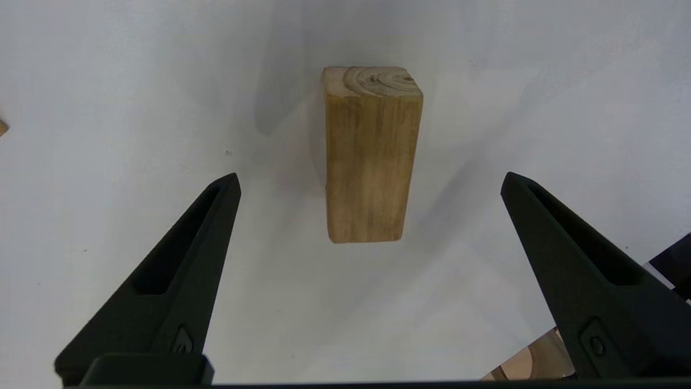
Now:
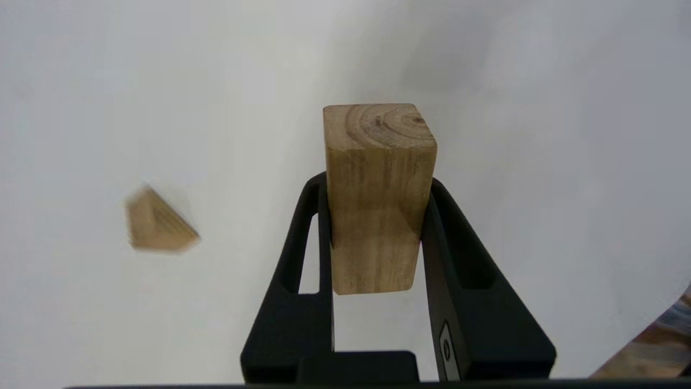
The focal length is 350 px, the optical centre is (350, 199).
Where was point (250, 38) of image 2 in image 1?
out of view
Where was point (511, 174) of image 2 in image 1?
[590, 35]
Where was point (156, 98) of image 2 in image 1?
out of view
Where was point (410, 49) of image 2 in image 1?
out of view
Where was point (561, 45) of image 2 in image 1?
out of view
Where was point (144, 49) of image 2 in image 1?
out of view
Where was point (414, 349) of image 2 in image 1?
[386, 300]
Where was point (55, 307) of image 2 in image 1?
out of view
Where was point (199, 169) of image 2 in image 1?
out of view
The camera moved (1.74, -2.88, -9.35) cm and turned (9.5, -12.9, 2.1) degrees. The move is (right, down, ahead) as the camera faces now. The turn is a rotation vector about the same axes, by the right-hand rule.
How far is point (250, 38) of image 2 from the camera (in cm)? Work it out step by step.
Same point in image 1: out of view, so can't triangulate
Depth by eye ≈ 18.1 cm
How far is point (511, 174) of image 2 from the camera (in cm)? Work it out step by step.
Same point in image 1: (590, 35)
Lens distortion: small
With the camera's turn undone = (590, 35) rotated by (-9.5, 12.9, -2.1) degrees = (698, 65)
Disparity in x = 698 − 511 = 187 px
Pixels from centre = 698 − 350 = 348 px
Depth = (focal length × move right − pixels from centre × move ahead) / disparity = (350 × 1.74 − 348 × (-9.35)) / 187 = (609 − (-3253.8)) / 187 = 3862.8 / 187 = 20.7 cm
